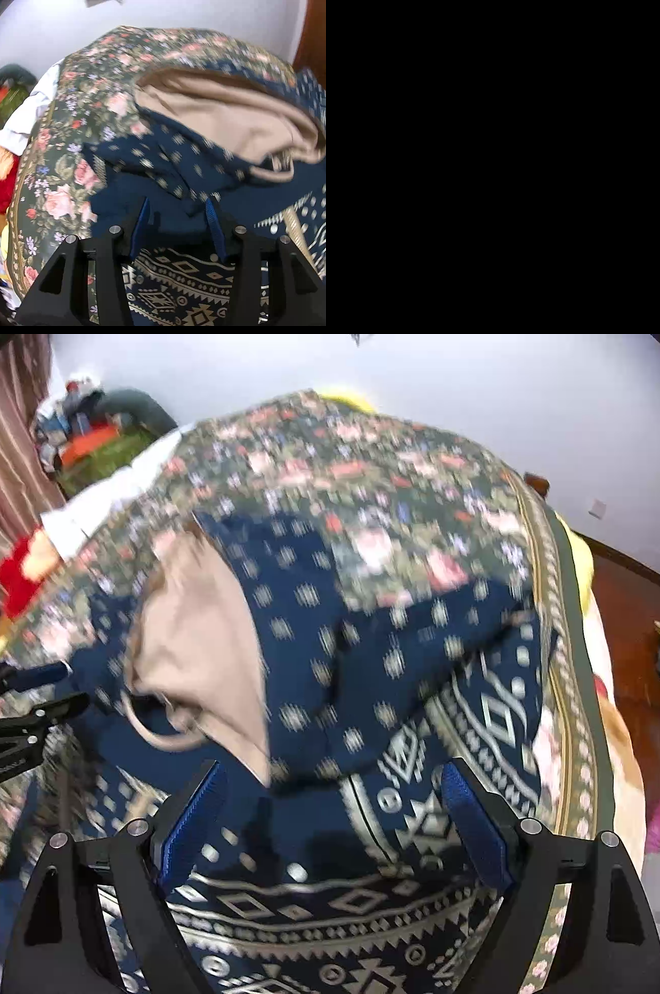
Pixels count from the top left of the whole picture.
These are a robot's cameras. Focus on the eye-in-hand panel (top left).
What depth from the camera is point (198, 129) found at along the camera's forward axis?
16.9 cm

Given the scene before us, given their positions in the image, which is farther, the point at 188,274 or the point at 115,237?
the point at 188,274

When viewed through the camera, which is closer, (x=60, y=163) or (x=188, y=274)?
(x=188, y=274)

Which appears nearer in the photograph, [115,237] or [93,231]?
[115,237]

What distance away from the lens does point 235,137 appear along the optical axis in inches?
5.68

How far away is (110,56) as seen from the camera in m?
0.395

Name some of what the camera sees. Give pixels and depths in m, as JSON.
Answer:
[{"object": "floral bedspread", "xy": [60, 140], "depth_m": 0.259}, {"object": "large navy garment", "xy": [173, 176], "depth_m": 0.166}]

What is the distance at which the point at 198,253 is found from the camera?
13.5 cm

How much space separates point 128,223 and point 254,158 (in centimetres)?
12.6

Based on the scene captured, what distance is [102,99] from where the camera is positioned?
28.2 cm

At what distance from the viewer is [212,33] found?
41.3 cm

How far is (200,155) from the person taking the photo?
14.8cm

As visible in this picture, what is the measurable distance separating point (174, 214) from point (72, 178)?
0.603ft

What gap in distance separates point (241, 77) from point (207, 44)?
30.6cm

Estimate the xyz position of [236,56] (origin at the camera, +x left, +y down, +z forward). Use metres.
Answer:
(-0.178, -0.269, 0.289)

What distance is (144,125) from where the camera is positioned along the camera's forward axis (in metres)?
0.250

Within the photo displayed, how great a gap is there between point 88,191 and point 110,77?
32.9cm

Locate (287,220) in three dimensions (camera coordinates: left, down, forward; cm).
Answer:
(-12.6, 6.1, 11.2)
